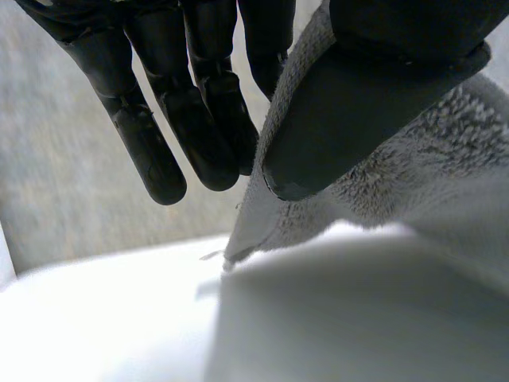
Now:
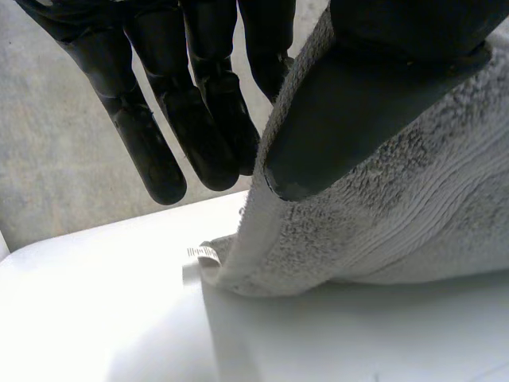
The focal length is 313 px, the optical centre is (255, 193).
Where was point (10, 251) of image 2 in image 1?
[17, 271]
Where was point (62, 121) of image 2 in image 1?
[86, 142]
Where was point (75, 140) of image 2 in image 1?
[97, 163]
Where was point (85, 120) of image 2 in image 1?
[110, 143]
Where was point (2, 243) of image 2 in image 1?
[9, 264]
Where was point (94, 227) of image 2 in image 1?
[106, 254]
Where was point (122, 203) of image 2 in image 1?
[138, 231]
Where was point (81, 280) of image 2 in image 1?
[88, 323]
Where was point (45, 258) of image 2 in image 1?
[52, 288]
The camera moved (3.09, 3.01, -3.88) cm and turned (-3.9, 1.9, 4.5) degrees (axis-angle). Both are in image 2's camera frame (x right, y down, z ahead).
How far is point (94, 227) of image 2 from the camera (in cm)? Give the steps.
Match in image 1: (106, 254)
Lens distortion: small
With the camera's turn undone = (106, 254) rotated by (3.9, -1.9, -4.5) degrees = (99, 245)
Disparity in y = 245 - 227 = 18 px
Pixels from centre = 245 - 193 = 52 px
Depth = (focal length × move down - pixels from centre × move ahead) / disparity = (313 × 3.01 - 52 × (-3.88)) / 18 = (942.13 - (-201.76)) / 18 = 1143.89 / 18 = 63.5 cm
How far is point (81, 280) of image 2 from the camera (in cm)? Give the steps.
Match in image 1: (88, 323)
Lens distortion: small
With the camera's turn undone = (88, 323) rotated by (3.9, -1.9, -4.5) degrees = (89, 314)
Disparity in y = 314 - 280 = 34 px
Pixels from centre = 314 - 193 = 121 px
Depth = (focal length × move down - pixels from centre × move ahead) / disparity = (313 × 3.01 - 121 × (-3.88)) / 34 = (942.13 - (-469.48)) / 34 = 1411.61 / 34 = 41.5 cm
